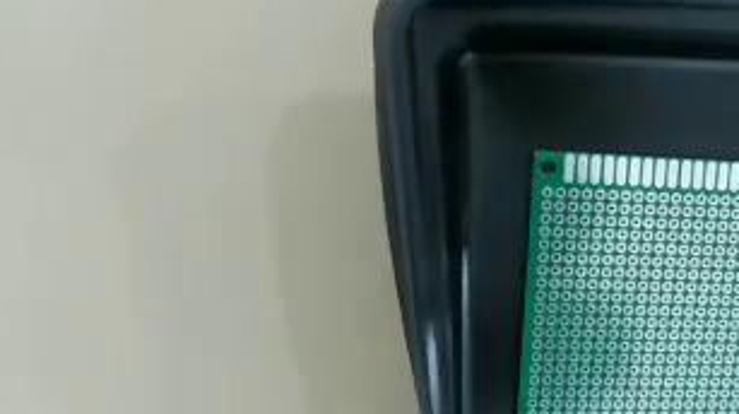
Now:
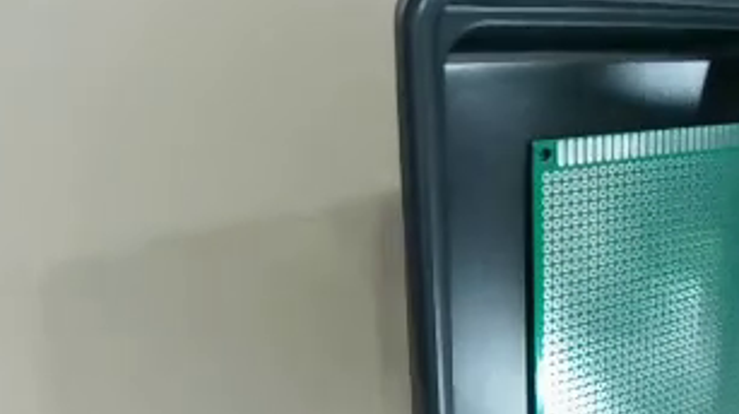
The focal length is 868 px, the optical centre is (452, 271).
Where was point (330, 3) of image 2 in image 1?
out of view
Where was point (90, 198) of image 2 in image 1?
out of view
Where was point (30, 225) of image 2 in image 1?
out of view
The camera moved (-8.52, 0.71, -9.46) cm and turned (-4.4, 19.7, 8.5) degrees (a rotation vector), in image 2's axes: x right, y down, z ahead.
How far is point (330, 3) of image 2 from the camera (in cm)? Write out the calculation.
Same point in image 1: out of view, so can't triangulate
Estimated depth ≈ 20.8 cm
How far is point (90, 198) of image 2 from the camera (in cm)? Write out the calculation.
Same point in image 1: out of view, so can't triangulate
Estimated depth ≈ 19.9 cm
